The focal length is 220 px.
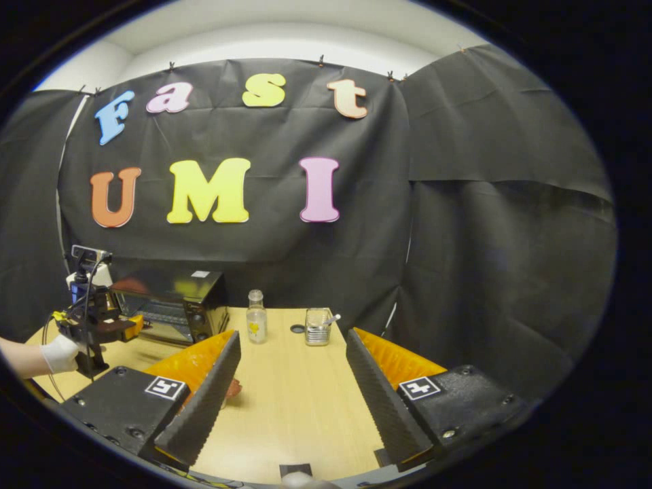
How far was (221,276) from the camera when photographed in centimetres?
64.5

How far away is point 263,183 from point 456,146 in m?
0.787

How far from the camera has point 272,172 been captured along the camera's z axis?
2.665ft

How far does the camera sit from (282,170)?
82.0 centimetres

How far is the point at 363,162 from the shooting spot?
2.898 ft

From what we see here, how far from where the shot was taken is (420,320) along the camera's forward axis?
84.3 cm

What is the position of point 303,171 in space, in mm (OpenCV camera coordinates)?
(-84, -337, 838)

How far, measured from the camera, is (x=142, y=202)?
67.1 centimetres

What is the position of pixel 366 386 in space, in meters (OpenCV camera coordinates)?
(0.026, 0.087, 0.094)

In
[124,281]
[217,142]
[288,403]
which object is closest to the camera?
[288,403]

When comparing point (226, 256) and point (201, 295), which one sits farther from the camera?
point (226, 256)

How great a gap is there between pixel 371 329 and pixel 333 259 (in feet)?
1.626

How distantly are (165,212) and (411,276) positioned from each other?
113.1cm

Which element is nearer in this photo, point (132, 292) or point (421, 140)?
point (132, 292)

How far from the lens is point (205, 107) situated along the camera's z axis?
66.4cm

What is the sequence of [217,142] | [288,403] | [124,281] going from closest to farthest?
[288,403]
[124,281]
[217,142]

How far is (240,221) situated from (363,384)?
829mm

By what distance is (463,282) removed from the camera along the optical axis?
657 mm

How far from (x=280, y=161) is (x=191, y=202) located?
1.369 ft

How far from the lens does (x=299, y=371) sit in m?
0.473

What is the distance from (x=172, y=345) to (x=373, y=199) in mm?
982

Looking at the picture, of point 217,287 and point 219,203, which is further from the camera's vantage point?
point 219,203

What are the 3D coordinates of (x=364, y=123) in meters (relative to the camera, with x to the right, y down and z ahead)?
(0.199, -0.623, 0.844)
